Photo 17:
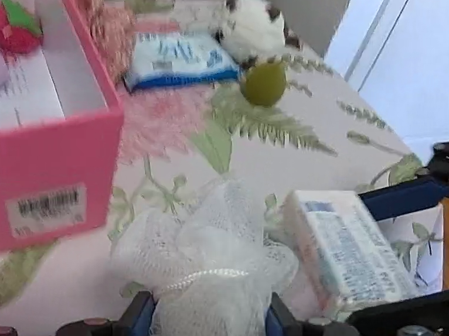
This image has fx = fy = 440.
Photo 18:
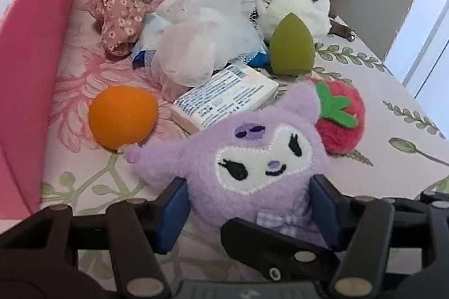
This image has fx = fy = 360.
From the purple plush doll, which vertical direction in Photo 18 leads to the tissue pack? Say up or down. up
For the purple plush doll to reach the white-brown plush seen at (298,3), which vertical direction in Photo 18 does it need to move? up
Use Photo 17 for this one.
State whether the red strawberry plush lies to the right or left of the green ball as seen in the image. left
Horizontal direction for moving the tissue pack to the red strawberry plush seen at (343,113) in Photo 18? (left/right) right
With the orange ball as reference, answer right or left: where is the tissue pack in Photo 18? right
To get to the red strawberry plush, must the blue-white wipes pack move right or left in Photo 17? left
